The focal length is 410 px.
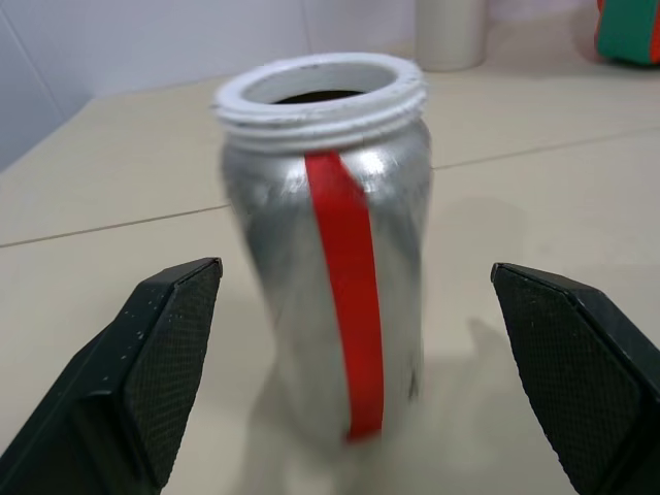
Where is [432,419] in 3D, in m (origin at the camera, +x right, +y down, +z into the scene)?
(0.034, 0.056, 0.134)

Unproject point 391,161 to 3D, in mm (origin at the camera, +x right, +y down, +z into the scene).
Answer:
(13, -18, 84)

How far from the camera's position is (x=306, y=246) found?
87 millimetres

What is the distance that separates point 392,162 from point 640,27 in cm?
40.4

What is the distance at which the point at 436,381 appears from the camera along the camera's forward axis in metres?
0.145

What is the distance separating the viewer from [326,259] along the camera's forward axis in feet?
0.290

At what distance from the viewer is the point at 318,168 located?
81mm

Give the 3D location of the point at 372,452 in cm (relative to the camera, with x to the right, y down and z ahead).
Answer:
(1.4, 6.5, 13.0)

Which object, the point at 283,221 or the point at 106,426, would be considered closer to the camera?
the point at 106,426

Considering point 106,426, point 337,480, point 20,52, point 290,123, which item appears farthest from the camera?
point 20,52

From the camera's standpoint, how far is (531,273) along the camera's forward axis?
0.287 ft

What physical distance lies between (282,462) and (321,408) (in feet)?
0.077

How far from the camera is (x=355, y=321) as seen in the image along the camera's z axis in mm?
99

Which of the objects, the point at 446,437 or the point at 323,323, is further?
the point at 446,437

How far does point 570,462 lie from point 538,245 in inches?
5.87

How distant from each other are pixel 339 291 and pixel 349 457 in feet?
0.224

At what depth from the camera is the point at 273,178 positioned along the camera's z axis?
8.4 centimetres

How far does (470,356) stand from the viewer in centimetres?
15.0

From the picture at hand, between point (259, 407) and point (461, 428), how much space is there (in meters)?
0.070

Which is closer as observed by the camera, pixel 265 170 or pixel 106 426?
pixel 106 426

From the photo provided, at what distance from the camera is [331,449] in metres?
0.133

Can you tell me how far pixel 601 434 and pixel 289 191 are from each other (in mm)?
69

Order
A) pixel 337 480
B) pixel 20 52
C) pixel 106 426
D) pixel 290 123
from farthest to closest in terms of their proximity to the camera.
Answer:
pixel 20 52
pixel 337 480
pixel 290 123
pixel 106 426
